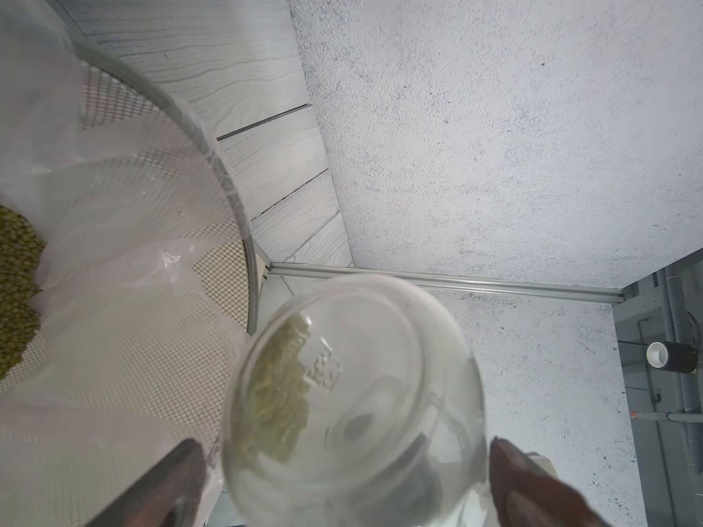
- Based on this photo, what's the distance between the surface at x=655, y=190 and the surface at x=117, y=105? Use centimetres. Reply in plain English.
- In the real scene, the surface at x=655, y=190 and the surface at x=117, y=105 are separated by 65.7 centimeters, point to point.
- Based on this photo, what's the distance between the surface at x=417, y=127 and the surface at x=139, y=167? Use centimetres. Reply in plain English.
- In the real scene, the surface at x=417, y=127 and the surface at x=139, y=167 are separated by 36.0 centimeters, point to point.
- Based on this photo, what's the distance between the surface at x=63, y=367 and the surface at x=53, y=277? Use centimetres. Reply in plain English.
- In the real scene, the surface at x=63, y=367 and the surface at x=53, y=277 are separated by 7.2 centimeters, point to point.
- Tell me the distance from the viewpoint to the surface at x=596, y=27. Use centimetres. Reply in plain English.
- As far as I can tell, the surface at x=596, y=27 is 30.9 centimeters from the camera.
